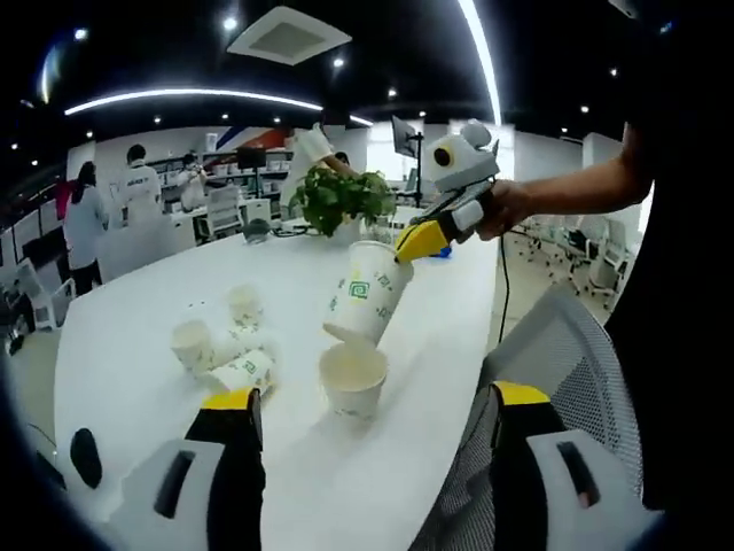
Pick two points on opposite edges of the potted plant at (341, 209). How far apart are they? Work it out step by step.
Real span: about 21.6 cm
Endpoints: (339, 232), (346, 175)
Span in pixels = sqrt((346 - 339)^2 + (232 - 175)^2) = 57 px
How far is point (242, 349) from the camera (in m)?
0.31
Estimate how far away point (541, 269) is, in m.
3.12
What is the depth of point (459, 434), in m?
0.24
